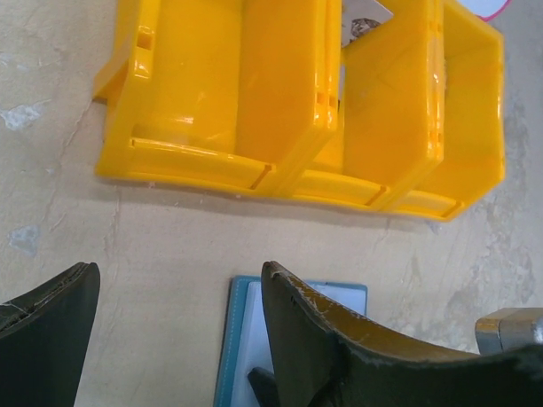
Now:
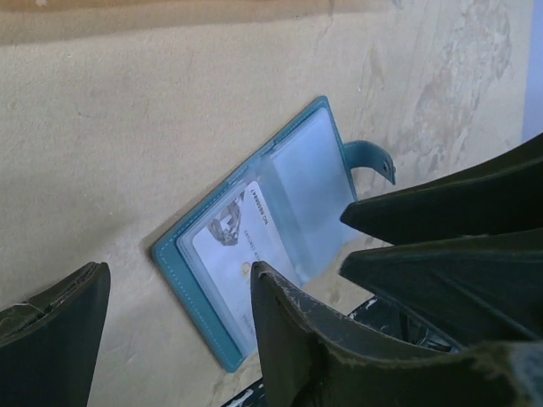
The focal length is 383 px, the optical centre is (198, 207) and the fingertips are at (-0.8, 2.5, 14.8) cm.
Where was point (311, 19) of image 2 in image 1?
[374, 229]
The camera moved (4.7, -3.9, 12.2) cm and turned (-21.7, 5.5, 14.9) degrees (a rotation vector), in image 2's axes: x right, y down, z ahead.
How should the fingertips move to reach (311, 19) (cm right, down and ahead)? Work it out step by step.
In image 1: (374, 229)
Lens distortion: small, but there's too little parallax to triangulate reliably
Estimated depth ≈ 23.8 cm
Right of the camera ≈ 7.1 cm
Down from the camera ≈ -11.9 cm
From the fingertips = (right, down, depth) - fingertips = (7.1, -11.9, 23.8) - (-0.8, 2.5, 14.8) = (7.9, -14.4, 9.0) cm
Between the fingers? no
